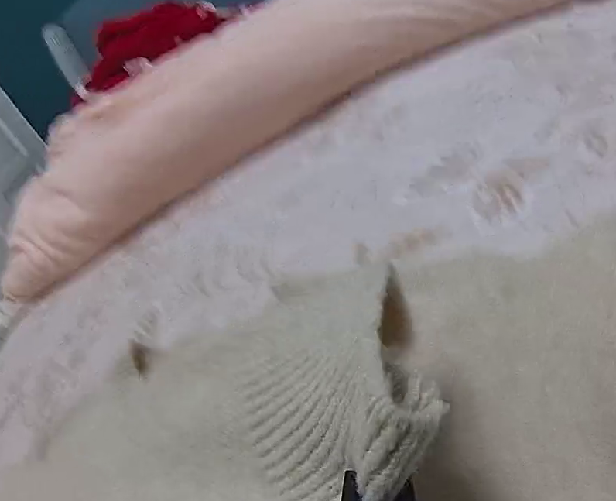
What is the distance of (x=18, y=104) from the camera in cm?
173.7

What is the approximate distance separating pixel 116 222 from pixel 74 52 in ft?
3.815

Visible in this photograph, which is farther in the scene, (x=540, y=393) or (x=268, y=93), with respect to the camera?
(x=268, y=93)

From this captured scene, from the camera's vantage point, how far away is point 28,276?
77.0 centimetres

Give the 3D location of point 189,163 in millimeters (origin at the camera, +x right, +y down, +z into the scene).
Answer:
(-164, -125, 650)

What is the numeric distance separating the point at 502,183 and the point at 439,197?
0.147ft

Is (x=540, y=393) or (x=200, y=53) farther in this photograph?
(x=200, y=53)

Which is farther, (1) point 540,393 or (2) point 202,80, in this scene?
(2) point 202,80

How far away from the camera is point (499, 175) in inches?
12.04

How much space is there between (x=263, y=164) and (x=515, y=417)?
0.506 meters

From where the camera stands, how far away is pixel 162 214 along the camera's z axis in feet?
2.285

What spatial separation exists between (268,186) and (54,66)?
5.151 feet

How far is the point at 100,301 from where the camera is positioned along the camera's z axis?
573 mm

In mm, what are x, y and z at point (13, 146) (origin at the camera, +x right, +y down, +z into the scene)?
(-1216, -500, 1696)

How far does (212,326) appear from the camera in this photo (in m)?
0.351

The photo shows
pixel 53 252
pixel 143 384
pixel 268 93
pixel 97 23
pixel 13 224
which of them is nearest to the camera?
pixel 143 384

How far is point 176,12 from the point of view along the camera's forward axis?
1.011 meters

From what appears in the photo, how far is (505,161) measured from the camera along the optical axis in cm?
31.5

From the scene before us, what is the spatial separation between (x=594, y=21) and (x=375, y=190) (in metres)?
0.441

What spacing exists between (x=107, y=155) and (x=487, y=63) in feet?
1.778

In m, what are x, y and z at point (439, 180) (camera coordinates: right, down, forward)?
(0.093, -0.054, 0.340)

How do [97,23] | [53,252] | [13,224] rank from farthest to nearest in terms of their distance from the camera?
[97,23]
[13,224]
[53,252]

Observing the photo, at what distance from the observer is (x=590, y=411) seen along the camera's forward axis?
131mm
